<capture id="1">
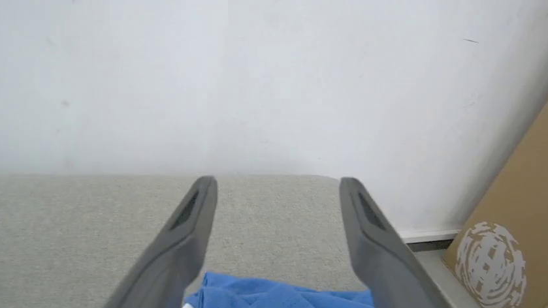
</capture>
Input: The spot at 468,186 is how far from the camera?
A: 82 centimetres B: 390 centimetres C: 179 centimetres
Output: A
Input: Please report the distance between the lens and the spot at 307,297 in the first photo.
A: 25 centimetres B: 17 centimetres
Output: A
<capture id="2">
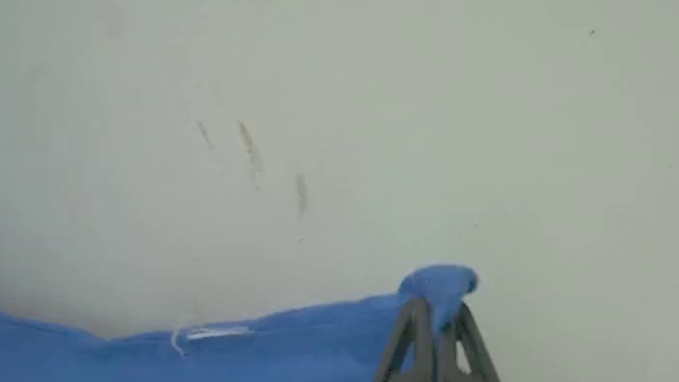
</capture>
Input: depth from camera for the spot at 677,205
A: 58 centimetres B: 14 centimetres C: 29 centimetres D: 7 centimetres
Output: B
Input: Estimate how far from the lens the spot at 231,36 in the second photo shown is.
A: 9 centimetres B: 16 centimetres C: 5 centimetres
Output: B
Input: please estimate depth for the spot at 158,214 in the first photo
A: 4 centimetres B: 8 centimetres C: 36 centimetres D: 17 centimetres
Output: C
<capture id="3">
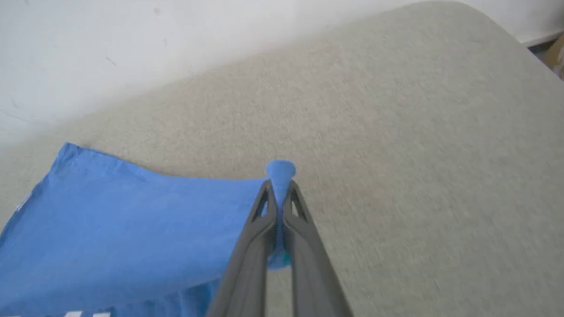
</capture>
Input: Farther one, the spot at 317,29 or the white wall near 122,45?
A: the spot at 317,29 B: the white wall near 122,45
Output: A
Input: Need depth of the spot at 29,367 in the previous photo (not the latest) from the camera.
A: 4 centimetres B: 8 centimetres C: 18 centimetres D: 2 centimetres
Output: C
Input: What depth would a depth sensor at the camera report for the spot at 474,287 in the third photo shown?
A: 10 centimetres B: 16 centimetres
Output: B
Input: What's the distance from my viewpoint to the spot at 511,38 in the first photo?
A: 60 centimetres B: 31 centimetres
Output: A
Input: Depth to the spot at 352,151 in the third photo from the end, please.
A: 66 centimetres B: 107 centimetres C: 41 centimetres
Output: A
